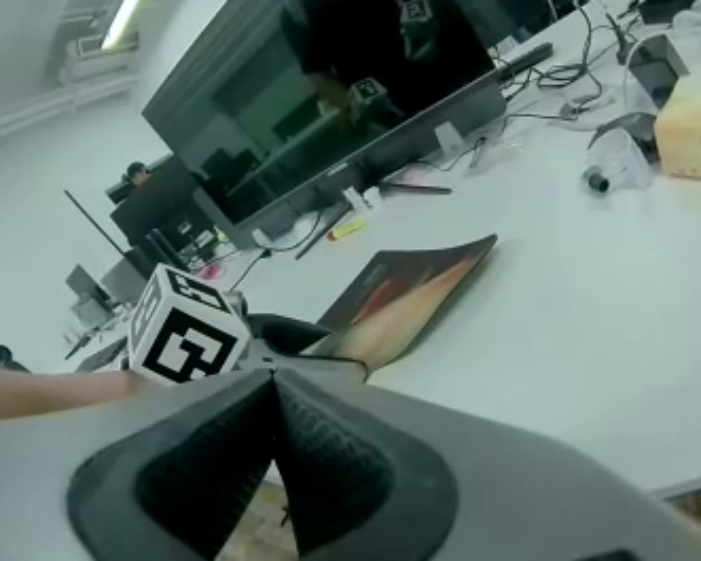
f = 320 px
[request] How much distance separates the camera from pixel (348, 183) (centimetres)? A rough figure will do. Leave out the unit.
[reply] 63
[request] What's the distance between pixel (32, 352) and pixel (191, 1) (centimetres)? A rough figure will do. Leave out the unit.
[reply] 387
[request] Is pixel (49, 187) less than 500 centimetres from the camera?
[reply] yes
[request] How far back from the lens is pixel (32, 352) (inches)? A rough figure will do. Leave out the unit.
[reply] 80
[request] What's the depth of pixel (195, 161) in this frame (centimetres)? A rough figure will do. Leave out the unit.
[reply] 62
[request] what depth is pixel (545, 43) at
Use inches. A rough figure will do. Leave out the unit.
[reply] 26
